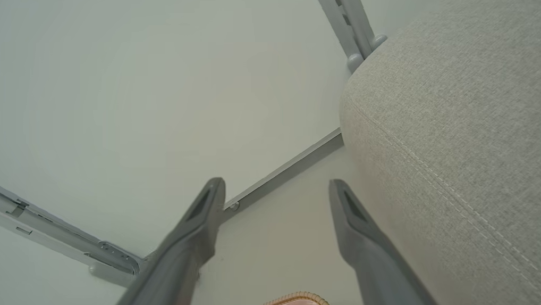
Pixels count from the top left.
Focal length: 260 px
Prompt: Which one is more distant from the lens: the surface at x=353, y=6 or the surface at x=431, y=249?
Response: The surface at x=353, y=6

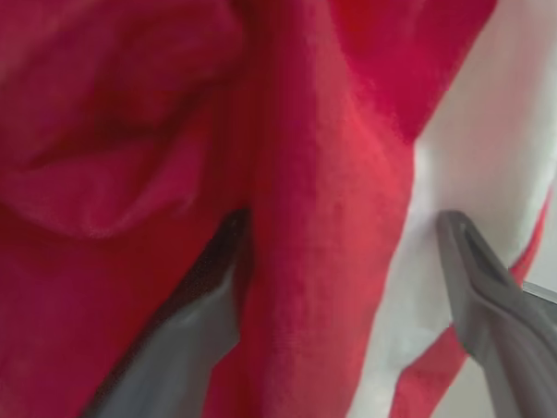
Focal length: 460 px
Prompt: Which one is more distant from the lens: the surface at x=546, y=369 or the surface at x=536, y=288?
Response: The surface at x=536, y=288

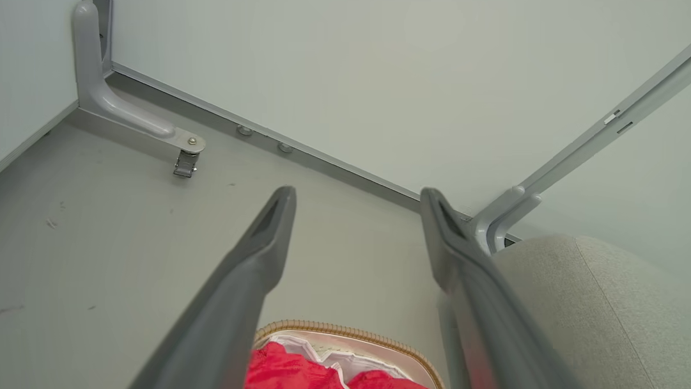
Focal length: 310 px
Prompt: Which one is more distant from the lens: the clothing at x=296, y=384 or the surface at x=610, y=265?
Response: The surface at x=610, y=265

